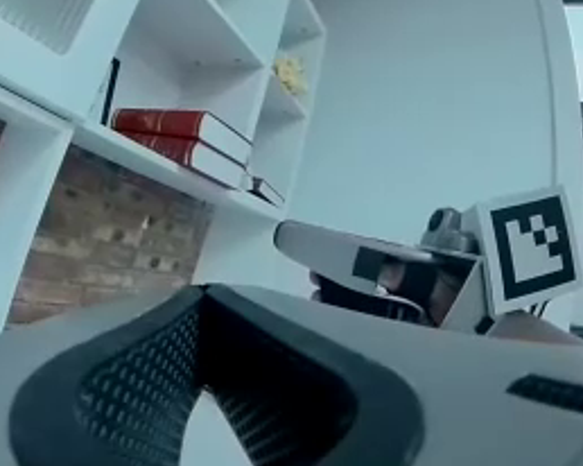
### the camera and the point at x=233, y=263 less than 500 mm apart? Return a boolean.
False

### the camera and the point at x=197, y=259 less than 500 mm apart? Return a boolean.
False

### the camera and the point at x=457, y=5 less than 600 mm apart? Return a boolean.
False

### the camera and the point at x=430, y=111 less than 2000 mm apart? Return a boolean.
True

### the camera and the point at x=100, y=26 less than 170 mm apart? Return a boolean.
False

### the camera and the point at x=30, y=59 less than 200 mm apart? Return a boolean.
False

